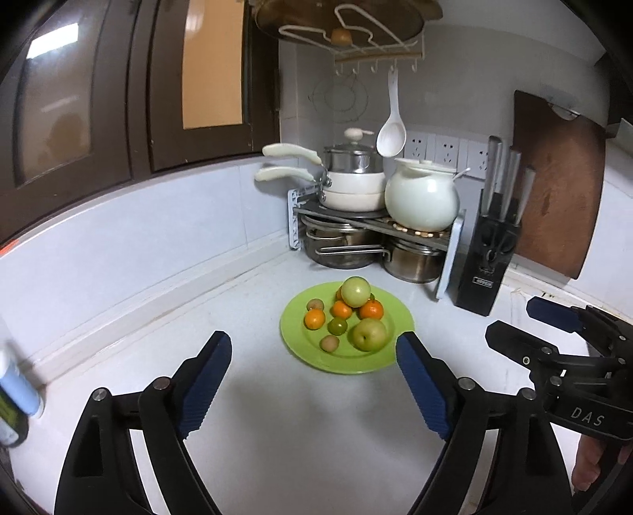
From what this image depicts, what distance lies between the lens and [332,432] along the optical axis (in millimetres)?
237

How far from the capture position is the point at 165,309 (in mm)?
414

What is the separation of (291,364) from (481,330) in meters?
0.35

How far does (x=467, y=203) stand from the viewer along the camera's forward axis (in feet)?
1.66

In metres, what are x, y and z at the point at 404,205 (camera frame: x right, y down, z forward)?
(0.165, -0.112, 0.411)

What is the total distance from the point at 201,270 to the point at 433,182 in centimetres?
48.4

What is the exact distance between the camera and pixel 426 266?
487mm

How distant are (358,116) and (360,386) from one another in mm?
587

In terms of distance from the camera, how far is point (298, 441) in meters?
0.23

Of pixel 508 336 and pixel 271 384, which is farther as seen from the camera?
pixel 271 384

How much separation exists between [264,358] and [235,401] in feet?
0.28

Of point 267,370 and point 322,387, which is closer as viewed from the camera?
point 322,387

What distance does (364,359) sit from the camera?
321 millimetres

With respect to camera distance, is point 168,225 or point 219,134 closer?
point 168,225

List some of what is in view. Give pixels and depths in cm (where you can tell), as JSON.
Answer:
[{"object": "brown cutting board", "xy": [554, 185]}, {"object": "lime-green plate", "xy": [400, 317], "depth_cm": 39.5}, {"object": "white ladle", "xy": [391, 134], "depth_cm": 46.1}, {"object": "black knife block", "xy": [488, 261], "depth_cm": 36.3}, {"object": "rack", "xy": [300, 209], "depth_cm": 57.0}, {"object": "round white pot", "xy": [421, 197], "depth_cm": 38.6}]

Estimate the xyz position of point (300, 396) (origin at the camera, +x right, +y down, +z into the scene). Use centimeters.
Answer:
(-1.8, 16.9, 28.3)

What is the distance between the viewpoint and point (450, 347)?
0.34m

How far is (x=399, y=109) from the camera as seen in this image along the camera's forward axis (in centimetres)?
50.5
